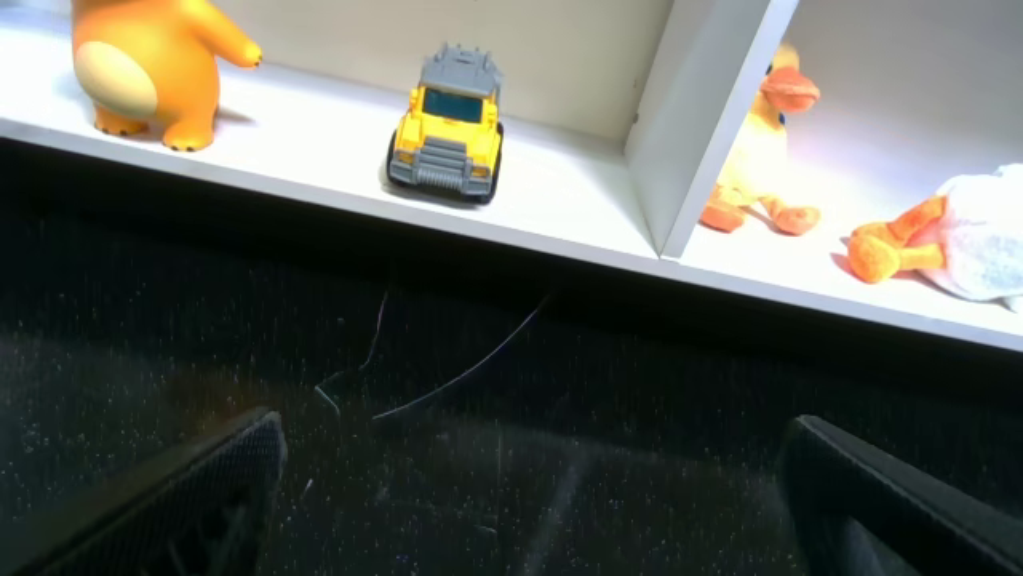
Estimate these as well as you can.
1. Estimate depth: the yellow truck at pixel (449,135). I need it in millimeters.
about 274 millimeters
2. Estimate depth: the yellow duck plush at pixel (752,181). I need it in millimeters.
about 351 millimeters
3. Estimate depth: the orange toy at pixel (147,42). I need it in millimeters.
about 250 millimeters
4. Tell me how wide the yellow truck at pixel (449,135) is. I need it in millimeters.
about 53 millimeters
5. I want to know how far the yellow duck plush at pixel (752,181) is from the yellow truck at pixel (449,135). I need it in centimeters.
about 21 centimeters
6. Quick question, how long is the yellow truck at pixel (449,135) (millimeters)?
about 80 millimeters
